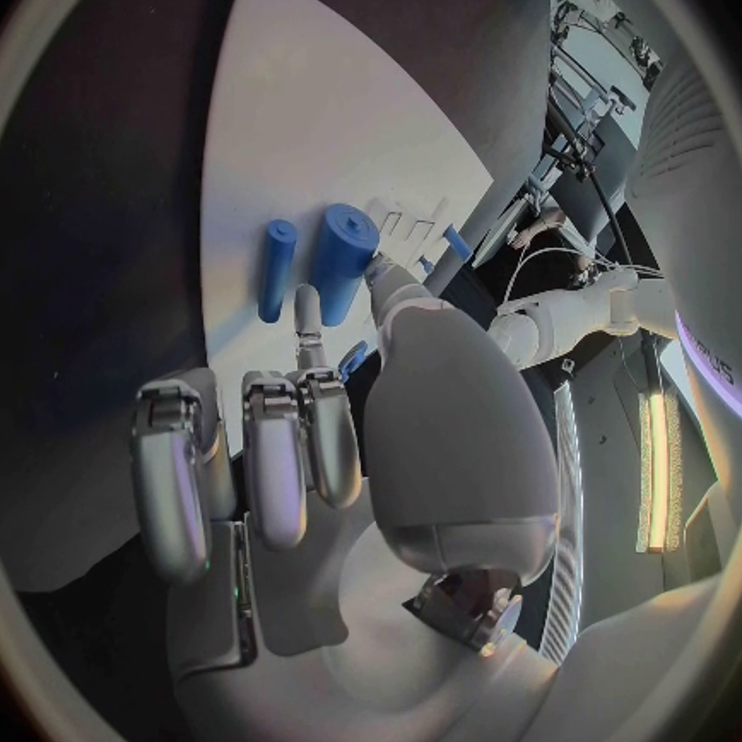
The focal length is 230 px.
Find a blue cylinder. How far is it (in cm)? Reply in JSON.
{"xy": [281, 238], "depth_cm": 9.4}
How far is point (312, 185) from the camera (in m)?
0.100
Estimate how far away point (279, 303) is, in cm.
12.1
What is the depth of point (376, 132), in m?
0.101
